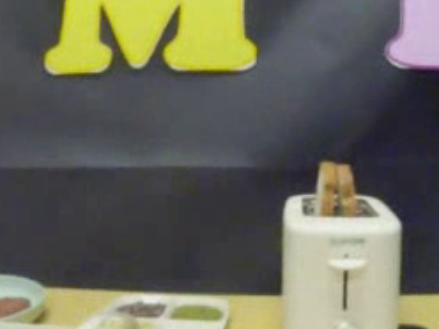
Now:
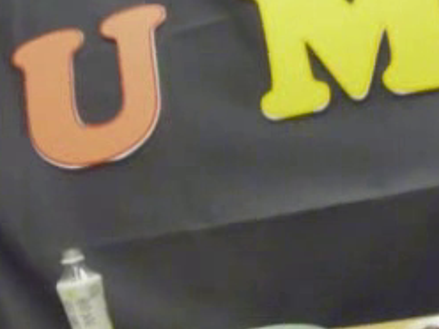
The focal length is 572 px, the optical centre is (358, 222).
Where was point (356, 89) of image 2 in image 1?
[136, 58]
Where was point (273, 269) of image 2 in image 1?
[15, 223]
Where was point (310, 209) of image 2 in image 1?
[58, 170]
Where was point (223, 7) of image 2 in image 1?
out of view
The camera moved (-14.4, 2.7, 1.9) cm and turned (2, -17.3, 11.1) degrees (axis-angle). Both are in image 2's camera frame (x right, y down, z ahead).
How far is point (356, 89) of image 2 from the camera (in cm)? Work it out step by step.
Same point in image 1: (136, 58)
Lens distortion: too large to triangulate
Depth ≈ 88.8 cm
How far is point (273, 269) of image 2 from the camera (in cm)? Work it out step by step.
Same point in image 1: (15, 223)
Lens distortion: too large to triangulate
Depth ≈ 92.0 cm
